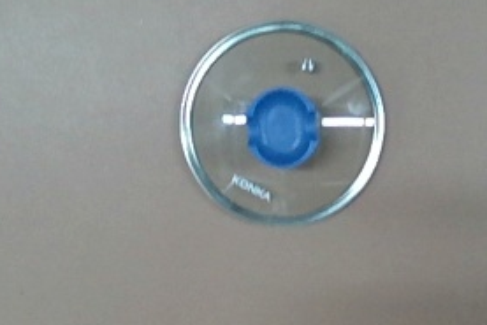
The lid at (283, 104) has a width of 17.2 cm.
